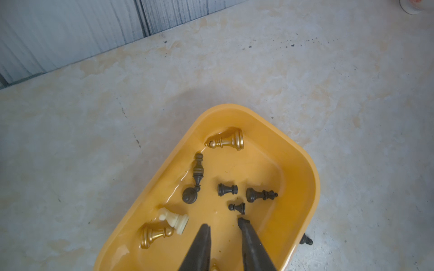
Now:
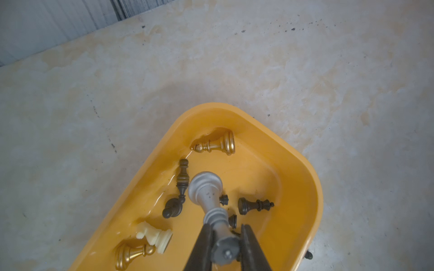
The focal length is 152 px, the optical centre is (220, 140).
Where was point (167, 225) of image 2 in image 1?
[184, 210]
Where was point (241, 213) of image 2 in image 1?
[248, 201]
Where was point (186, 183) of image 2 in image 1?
[201, 174]
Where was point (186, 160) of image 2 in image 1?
[201, 155]
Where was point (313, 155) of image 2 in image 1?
[312, 152]
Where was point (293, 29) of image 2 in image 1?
[292, 45]
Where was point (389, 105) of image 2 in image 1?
[378, 111]
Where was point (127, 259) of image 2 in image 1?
[150, 239]
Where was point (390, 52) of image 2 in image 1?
[376, 66]
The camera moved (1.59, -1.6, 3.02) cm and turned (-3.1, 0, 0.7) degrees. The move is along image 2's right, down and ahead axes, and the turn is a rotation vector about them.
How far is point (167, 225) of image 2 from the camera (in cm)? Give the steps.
Same point in image 1: (184, 210)
Lens distortion: small, but non-square pixels can throw off triangulation
Depth ≈ 18.8 cm
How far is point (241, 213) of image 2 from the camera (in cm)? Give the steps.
Same point in image 1: (248, 201)
Lens distortion: small, but non-square pixels can throw off triangulation
Depth ≈ 18.7 cm
